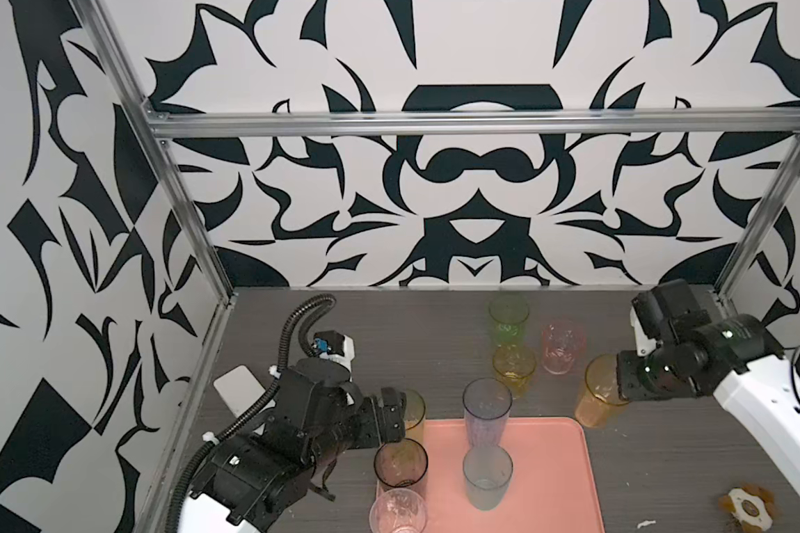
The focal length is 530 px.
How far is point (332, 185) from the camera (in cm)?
108.0
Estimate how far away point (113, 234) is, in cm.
88.8
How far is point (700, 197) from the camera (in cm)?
110.8
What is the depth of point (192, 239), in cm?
113.5
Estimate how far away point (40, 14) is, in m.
0.801
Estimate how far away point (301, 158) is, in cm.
102.6
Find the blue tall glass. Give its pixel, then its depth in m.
(487, 408), 0.869 m
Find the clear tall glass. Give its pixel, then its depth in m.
(398, 515), 0.828 m
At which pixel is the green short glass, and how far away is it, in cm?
(509, 312), 107.7 cm
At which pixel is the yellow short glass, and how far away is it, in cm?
(506, 364), 102.0 cm
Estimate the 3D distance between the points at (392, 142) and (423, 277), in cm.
34.0
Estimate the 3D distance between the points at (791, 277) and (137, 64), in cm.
127.4
